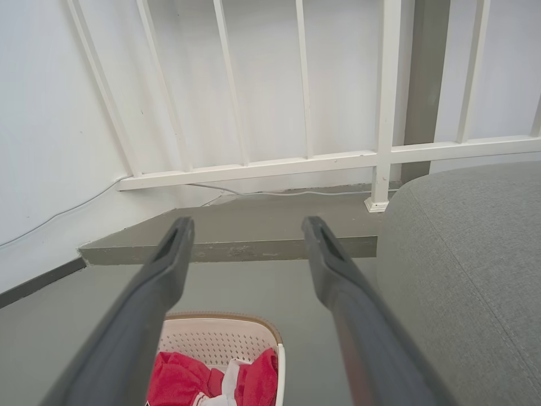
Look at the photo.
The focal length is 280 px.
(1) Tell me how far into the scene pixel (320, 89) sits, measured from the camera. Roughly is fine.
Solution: 958 millimetres
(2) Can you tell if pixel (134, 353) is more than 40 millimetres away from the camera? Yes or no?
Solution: yes
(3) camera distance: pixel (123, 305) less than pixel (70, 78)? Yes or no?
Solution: yes
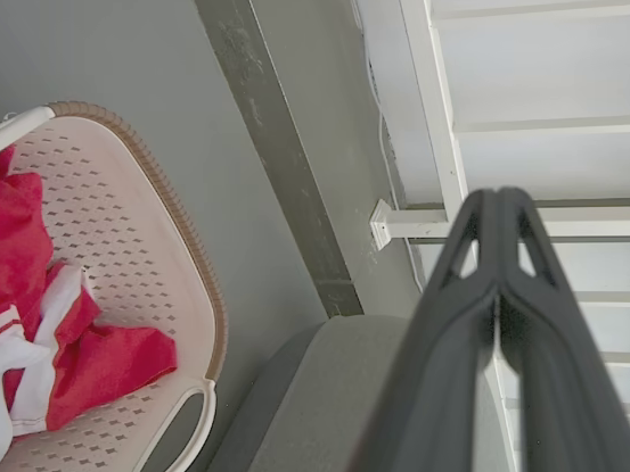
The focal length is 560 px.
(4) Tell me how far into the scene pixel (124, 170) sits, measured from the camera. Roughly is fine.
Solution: 485 millimetres
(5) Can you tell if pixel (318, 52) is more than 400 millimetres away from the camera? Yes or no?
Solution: yes
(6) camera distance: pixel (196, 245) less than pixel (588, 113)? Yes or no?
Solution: yes
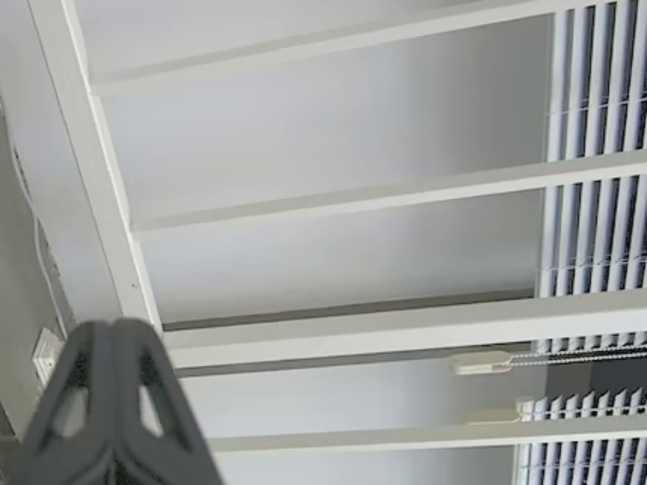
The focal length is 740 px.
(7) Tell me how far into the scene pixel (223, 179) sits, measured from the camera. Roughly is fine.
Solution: 1123 millimetres
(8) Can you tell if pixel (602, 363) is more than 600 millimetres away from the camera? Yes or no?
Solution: yes
